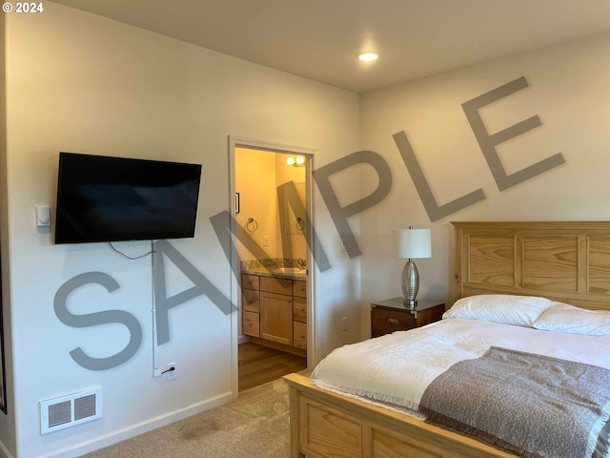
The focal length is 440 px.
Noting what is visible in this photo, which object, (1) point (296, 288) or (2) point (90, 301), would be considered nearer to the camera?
(2) point (90, 301)

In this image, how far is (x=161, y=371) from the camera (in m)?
3.09

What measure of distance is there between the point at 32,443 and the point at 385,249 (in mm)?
3223

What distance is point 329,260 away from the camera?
438 centimetres

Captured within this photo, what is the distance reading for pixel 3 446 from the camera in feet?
8.94

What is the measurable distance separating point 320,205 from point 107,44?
88.2 inches

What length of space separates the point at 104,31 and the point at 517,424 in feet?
10.1

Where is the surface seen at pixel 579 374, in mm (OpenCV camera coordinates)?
(1245, 660, 2016)

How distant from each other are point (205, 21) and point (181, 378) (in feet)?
8.04

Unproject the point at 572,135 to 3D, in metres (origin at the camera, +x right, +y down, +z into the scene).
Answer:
(1.99, -0.70, 3.30)

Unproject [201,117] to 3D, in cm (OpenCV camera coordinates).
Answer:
(-77, -83, 330)

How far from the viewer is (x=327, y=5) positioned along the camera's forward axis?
2.64 m

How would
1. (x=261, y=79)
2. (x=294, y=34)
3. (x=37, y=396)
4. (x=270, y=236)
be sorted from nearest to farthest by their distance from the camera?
(x=37, y=396) < (x=294, y=34) < (x=261, y=79) < (x=270, y=236)

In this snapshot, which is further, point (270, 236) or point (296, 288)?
point (270, 236)

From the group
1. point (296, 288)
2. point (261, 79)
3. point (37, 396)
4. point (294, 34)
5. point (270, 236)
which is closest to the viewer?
point (37, 396)

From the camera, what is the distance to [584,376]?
1.99m

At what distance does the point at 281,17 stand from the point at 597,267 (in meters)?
2.75

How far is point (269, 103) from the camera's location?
3787 millimetres

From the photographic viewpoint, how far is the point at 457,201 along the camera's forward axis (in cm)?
397

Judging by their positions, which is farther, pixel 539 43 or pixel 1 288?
pixel 539 43

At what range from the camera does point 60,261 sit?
104 inches

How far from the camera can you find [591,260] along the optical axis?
3156mm

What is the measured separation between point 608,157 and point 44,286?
3803mm
